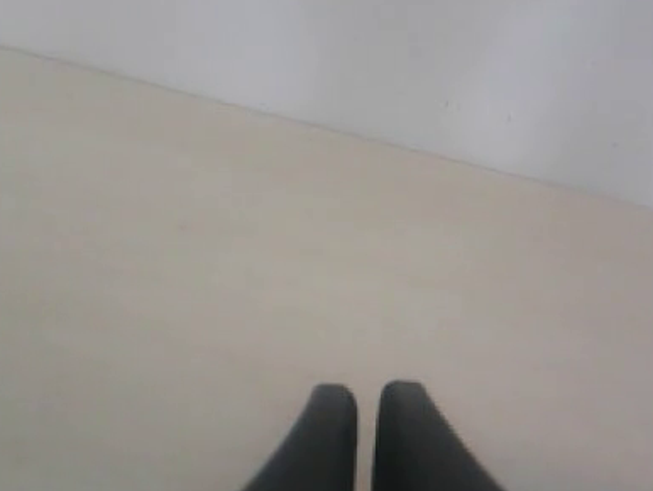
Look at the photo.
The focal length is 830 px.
the surface at (x=337, y=292) observed depth: 0.512 metres.
camera depth of the surface at (x=325, y=444): 0.095 metres.
the surface at (x=188, y=263) camera distance: 0.504 metres.
